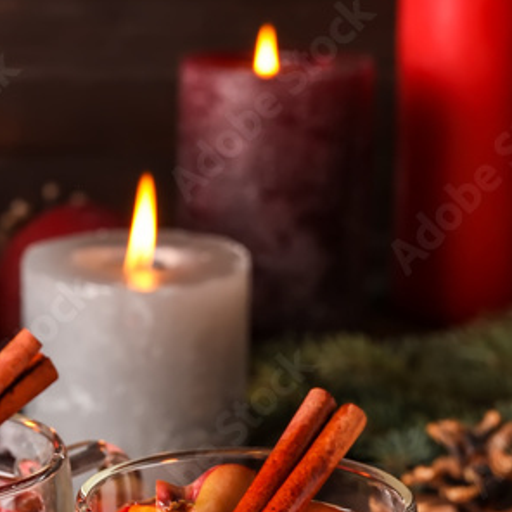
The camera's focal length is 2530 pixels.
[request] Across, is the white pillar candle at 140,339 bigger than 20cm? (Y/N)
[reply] N
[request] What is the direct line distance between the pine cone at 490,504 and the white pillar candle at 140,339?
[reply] 12.9cm
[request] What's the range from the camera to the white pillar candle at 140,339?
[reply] 85.1cm
